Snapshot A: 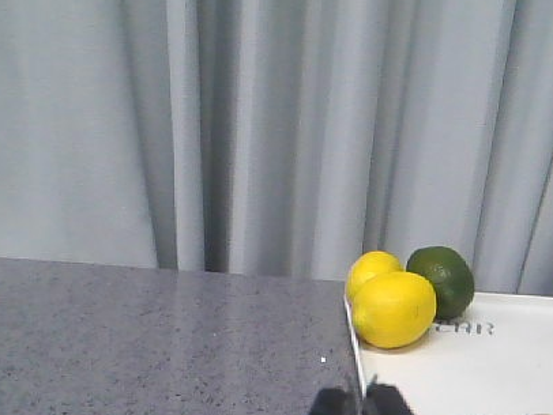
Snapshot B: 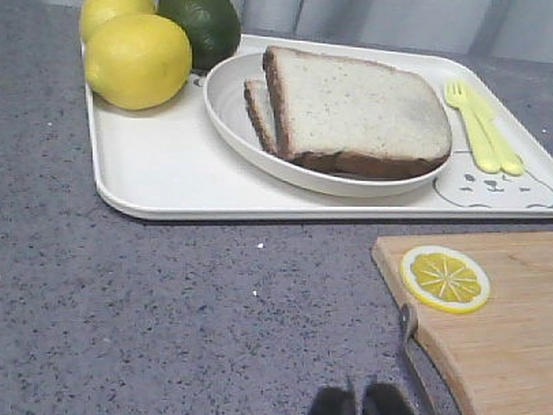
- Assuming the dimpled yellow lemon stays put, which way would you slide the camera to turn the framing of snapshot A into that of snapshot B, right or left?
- right
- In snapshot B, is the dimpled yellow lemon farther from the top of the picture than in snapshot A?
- no
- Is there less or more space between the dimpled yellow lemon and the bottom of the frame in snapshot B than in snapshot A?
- more
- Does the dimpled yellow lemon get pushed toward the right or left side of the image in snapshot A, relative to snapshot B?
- right
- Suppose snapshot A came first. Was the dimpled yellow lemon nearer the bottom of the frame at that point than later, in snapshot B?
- yes
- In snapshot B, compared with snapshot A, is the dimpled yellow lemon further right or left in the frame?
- left
